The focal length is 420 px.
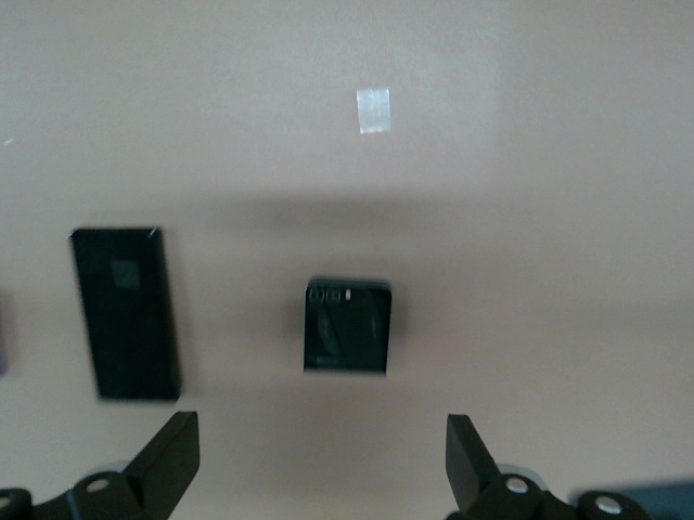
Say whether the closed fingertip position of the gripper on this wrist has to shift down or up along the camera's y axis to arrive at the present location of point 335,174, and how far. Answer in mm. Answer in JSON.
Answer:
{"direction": "up", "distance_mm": 132}

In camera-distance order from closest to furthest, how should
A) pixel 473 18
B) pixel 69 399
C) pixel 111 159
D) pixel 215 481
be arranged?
pixel 473 18, pixel 111 159, pixel 69 399, pixel 215 481

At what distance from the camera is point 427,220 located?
33.9 cm

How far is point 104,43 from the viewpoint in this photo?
302 millimetres

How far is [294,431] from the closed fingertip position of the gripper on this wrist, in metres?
0.252

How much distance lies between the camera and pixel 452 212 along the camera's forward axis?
33.7 centimetres

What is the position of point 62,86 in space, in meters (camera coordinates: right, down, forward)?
(-0.214, -0.133, 0.310)

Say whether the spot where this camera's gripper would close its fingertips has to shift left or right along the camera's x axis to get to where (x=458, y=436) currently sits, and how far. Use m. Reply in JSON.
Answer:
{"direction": "right", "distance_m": 0.044}

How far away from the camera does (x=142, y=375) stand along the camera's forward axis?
1.209 ft

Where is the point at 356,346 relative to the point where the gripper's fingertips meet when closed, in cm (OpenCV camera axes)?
(1.5, 0.6, 18.7)

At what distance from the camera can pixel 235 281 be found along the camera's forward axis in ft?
1.159

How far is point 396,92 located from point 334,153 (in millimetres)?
64

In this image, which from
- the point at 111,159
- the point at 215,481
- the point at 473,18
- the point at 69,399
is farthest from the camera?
the point at 215,481

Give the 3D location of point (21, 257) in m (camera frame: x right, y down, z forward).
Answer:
(-0.275, -0.006, 0.348)

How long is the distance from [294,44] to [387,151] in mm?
102

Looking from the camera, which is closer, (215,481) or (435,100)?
(435,100)

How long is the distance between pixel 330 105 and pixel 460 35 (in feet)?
0.347

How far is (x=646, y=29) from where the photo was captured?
0.300 metres

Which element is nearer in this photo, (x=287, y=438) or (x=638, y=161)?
(x=638, y=161)

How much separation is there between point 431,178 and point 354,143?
0.066 m

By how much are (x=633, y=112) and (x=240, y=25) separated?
29.9 cm

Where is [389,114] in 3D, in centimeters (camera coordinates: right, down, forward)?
(3.0, -11.3, 31.6)

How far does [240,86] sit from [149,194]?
112 mm

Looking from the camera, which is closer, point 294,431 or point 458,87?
point 458,87

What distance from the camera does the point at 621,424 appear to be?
39.2 cm

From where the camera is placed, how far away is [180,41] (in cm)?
30.1

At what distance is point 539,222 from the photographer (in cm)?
33.9
